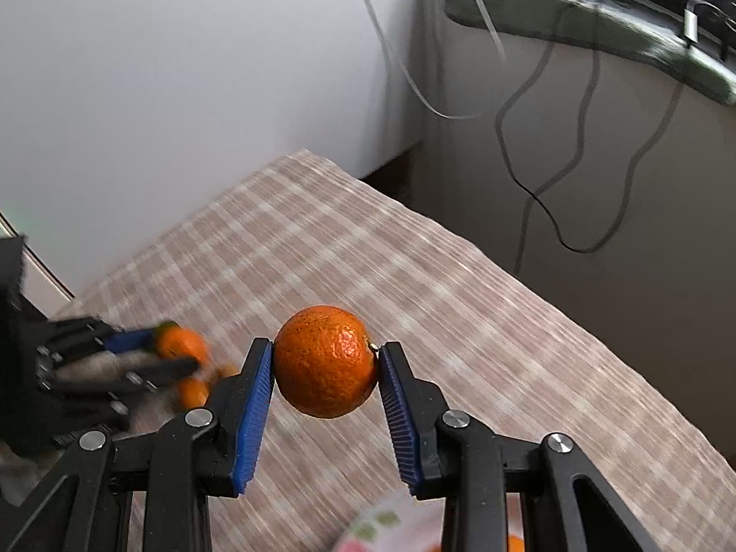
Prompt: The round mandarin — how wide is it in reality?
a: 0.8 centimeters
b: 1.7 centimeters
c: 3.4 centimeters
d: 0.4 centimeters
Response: c

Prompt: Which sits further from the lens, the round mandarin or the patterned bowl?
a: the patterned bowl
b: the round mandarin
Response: a

